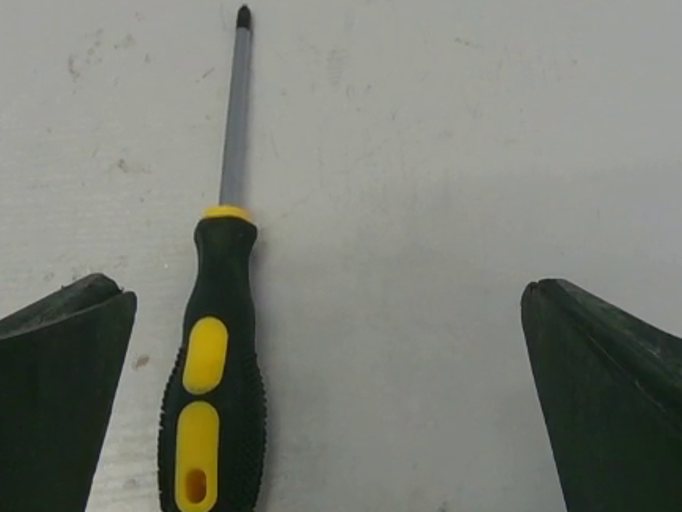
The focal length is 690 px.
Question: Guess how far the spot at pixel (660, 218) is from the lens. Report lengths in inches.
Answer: From the lens, the spot at pixel (660, 218) is about 10.0 inches away.

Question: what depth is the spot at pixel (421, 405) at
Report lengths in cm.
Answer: The spot at pixel (421, 405) has a depth from the camera of 22.5 centimeters.

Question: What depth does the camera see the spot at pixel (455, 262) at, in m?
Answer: From the viewpoint of this photo, the spot at pixel (455, 262) is 0.244 meters away.

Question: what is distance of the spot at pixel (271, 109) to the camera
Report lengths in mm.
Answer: The estimated depth of the spot at pixel (271, 109) from the camera is 263 millimeters.

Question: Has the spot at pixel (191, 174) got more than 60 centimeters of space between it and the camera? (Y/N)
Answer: N.

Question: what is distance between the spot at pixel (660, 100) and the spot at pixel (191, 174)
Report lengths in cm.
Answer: The distance of the spot at pixel (660, 100) from the spot at pixel (191, 174) is about 19.1 centimeters.

